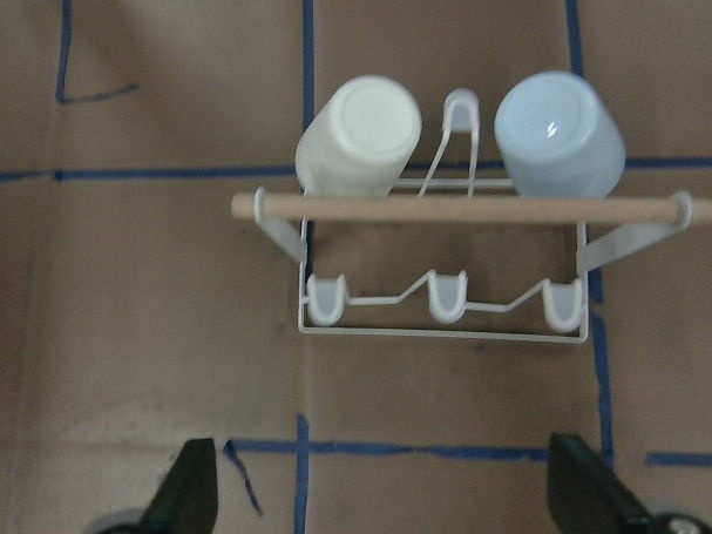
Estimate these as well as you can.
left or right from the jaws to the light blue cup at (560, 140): right
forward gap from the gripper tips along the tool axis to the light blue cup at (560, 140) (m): 0.172
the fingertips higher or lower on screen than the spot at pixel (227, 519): higher
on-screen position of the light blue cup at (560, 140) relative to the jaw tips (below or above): above
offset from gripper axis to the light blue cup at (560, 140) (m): 0.119 to the right, 0.110 up
